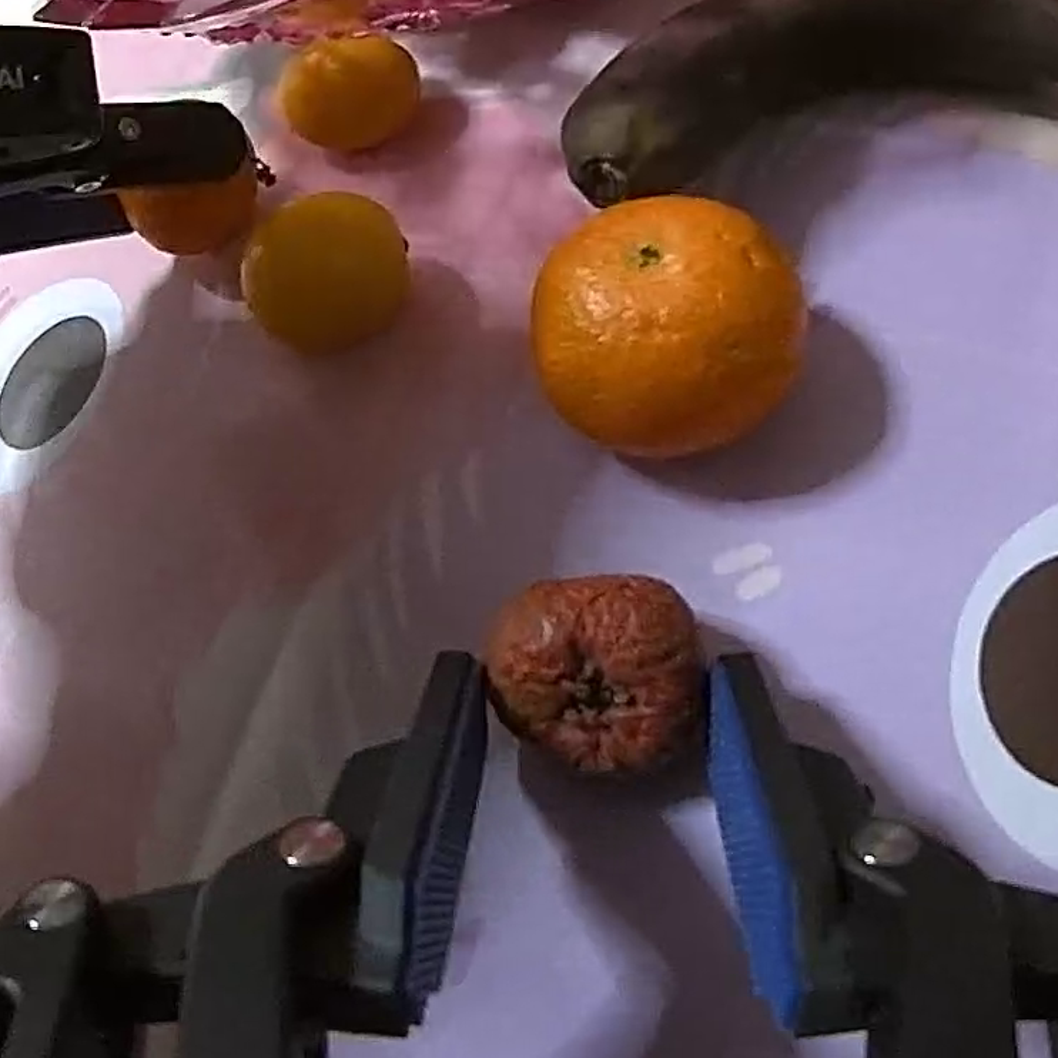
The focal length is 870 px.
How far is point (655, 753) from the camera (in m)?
0.113
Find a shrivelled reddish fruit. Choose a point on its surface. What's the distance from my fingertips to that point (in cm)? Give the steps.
Where the fingertips would meet: pixel (602, 691), depth ~ 12.9 cm
Shrivelled reddish fruit: pixel (596, 695), depth ~ 11.2 cm
Forward = object depth - fingertip depth = 11.2 - 12.9 = -1.7 cm
Right of the fingertips ~ -0.1 cm
Down from the fingertips ~ -0.4 cm
Distance = sqrt(forward**2 + right**2 + down**2) = sqrt((-1.7)**2 + (-0.1)**2 + (-0.4)**2) = 1.7 cm
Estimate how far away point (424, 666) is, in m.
0.146
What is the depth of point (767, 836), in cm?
7.8
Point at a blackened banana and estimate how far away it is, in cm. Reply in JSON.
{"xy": [860, 52], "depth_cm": 17.1}
